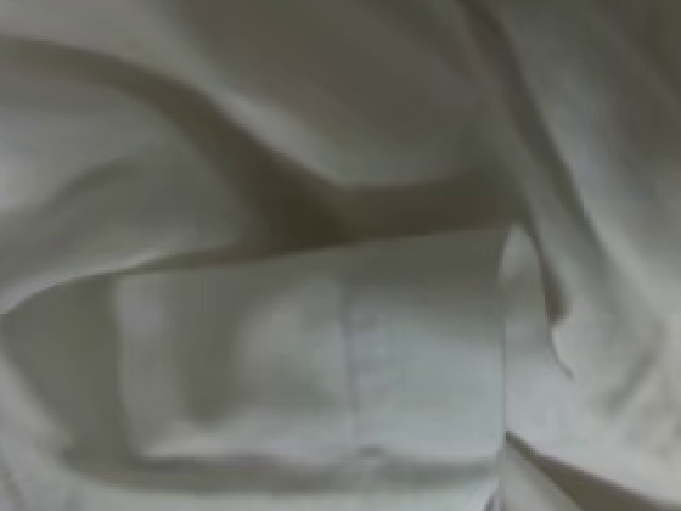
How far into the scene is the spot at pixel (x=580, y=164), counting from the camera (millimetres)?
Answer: 119 mm, roughly.
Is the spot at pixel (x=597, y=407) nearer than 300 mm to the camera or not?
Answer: Yes.
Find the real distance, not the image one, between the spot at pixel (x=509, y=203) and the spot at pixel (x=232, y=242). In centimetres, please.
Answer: Approximately 4.2 cm.
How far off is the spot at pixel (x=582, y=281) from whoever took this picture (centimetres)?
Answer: It's 12.4 cm away.
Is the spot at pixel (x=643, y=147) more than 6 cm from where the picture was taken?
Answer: Yes.
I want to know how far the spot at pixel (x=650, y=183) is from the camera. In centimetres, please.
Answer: Looks like 12.1 cm.
